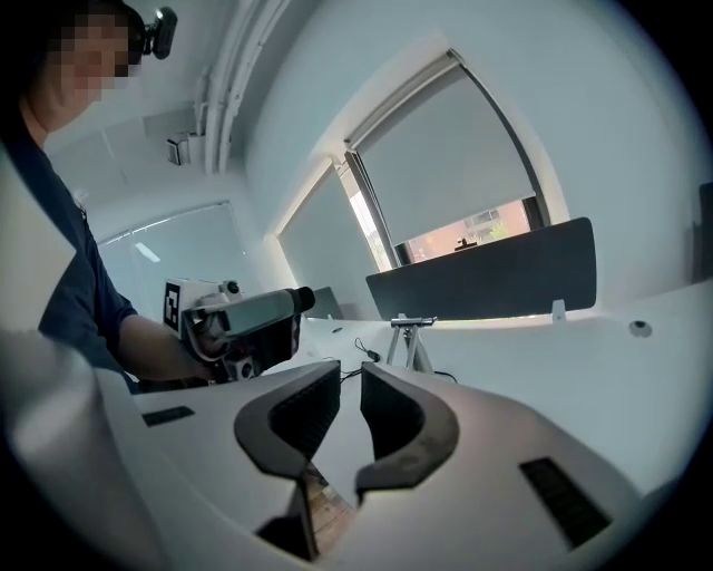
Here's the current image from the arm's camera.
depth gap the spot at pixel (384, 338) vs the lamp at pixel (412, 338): 49.8 cm
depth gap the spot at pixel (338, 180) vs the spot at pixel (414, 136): 37.4 cm
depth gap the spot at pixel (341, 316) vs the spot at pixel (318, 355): 35.8 cm
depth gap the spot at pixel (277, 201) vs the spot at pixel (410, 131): 68.9 cm
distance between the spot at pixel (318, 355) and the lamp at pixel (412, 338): 71.4 cm
